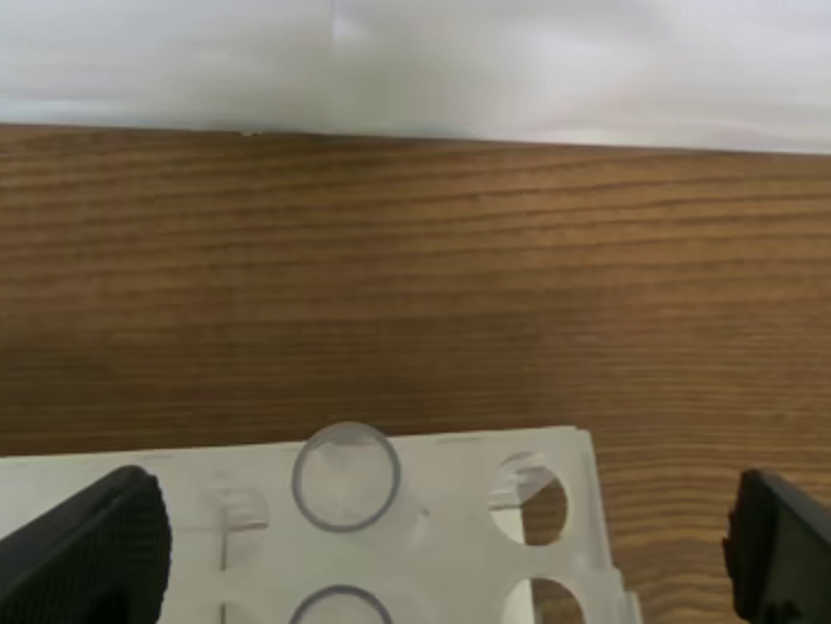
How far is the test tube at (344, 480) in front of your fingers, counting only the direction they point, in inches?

1.6

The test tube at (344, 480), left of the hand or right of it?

left

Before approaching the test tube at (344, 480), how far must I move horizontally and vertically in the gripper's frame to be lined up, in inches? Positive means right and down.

(-0.8, 1.3)

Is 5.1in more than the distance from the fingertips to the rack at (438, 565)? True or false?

True

